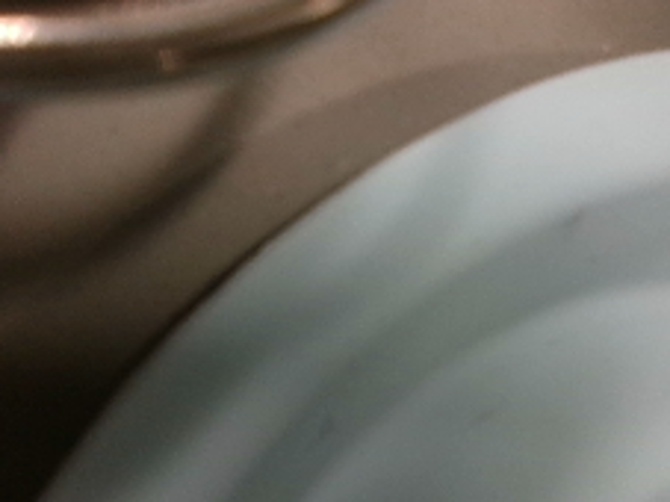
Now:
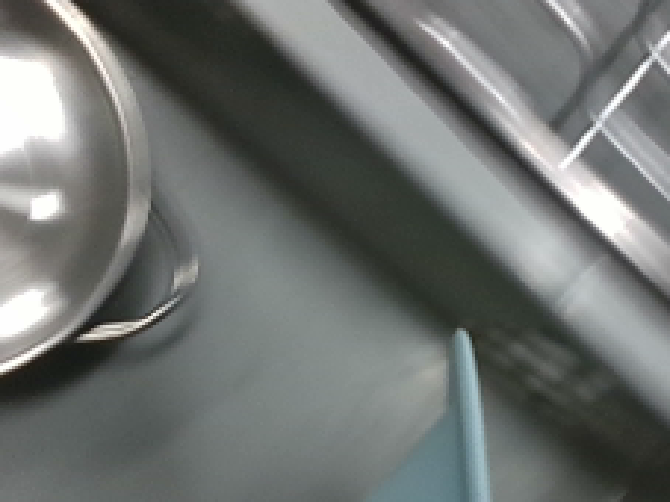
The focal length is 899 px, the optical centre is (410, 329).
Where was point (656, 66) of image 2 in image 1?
out of view
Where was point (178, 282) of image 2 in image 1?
out of view
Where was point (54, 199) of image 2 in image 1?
out of view
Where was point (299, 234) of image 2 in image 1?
out of view
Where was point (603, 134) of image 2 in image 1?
out of view
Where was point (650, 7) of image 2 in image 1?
out of view
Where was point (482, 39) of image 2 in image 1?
out of view
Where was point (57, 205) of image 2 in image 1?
out of view
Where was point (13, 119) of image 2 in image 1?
out of view
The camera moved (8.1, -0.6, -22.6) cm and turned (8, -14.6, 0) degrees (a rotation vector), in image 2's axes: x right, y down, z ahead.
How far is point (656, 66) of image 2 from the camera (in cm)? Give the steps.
In image 1: out of view, so can't triangulate
Depth ≈ 32.7 cm
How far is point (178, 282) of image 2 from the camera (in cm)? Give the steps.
In image 1: out of view, so can't triangulate
Depth ≈ 30.4 cm
